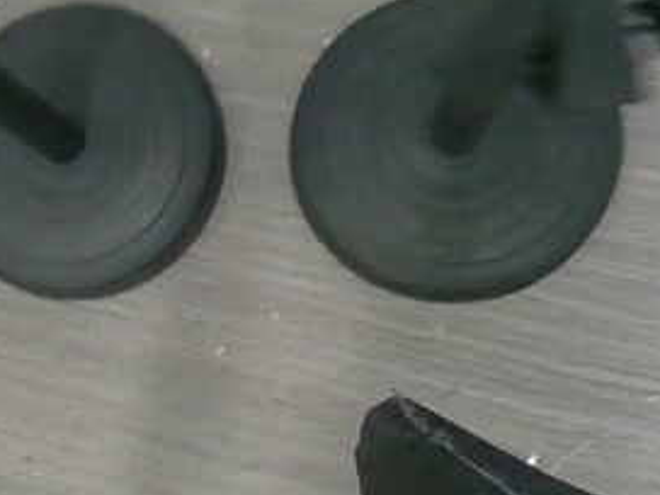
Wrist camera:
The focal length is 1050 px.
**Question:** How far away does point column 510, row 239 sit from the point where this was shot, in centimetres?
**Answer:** 36.7 cm

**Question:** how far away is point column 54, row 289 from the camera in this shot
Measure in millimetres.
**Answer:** 370 mm

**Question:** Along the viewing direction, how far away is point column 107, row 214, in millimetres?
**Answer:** 369 mm

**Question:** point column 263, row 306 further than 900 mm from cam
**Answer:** no

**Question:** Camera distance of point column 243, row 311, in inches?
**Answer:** 15.1 in

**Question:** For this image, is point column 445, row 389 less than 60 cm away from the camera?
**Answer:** yes

